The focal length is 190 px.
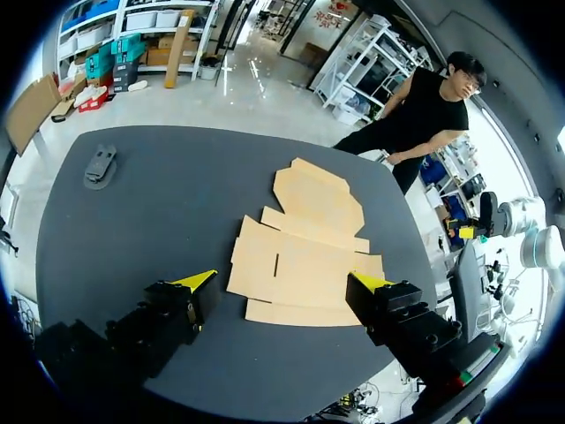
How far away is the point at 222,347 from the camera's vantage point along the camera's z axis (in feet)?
0.70

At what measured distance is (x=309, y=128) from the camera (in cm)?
210.7

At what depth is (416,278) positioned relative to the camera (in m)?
0.48

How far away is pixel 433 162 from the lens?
10.409 feet

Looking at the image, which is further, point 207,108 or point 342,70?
point 342,70

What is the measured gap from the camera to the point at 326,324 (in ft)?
0.98

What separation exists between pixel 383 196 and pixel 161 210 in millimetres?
664

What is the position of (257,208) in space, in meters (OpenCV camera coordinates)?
(-0.053, 0.002, 0.363)

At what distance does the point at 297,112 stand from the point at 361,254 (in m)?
2.23

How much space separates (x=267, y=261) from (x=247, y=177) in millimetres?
182

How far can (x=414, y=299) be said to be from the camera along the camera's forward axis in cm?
6.3

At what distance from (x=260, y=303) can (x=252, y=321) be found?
0.03 metres

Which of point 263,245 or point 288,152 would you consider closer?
point 263,245

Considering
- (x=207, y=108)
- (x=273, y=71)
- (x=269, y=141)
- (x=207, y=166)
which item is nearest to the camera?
(x=207, y=166)

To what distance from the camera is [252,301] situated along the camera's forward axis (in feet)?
0.89

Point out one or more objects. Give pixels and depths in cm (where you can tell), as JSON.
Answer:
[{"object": "box", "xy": [305, 248], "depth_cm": 36.3}, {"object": "small grey phone stand", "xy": [100, 167]}]

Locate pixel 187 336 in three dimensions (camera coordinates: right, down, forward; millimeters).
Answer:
(-41, 55, 57)

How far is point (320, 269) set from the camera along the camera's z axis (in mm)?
354
